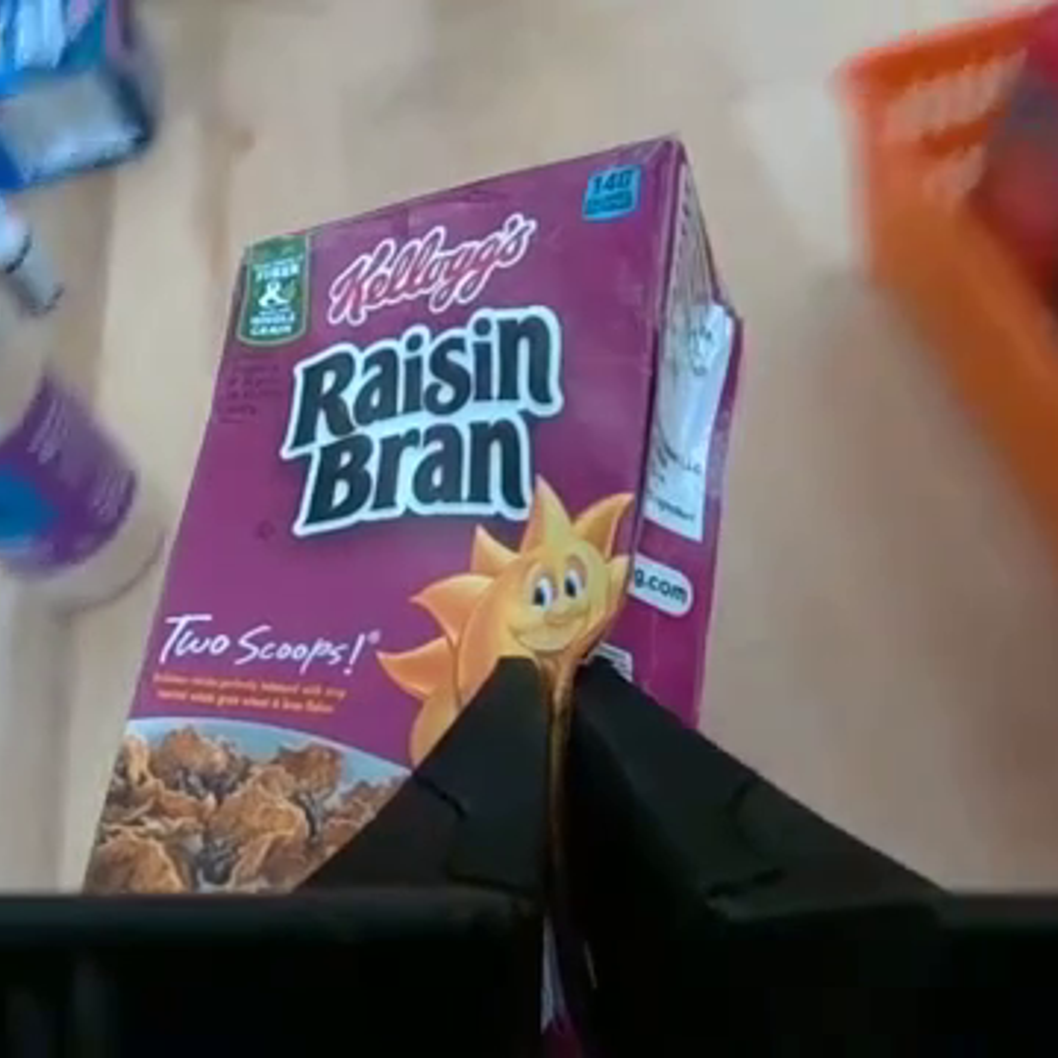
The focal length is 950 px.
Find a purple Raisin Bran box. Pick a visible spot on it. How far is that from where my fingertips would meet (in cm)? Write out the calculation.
Where the fingertips would meet: at (542, 694), depth ≈ 10.9 cm
Purple Raisin Bran box: at (456, 498), depth ≈ 11.5 cm
Forward = object depth - fingertip depth = 11.5 - 10.9 = 0.6 cm
Right of the fingertips ≈ -1.0 cm
Down from the fingertips ≈ -2.3 cm
Distance = √(forward² + right² + down²) = √(0.6² + (-1.0)² + (-2.3)²) = 2.6 cm
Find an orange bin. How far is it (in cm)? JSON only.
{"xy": [927, 86], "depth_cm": 25.3}
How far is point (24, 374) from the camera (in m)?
0.218
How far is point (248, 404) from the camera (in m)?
0.138
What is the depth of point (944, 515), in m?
0.237
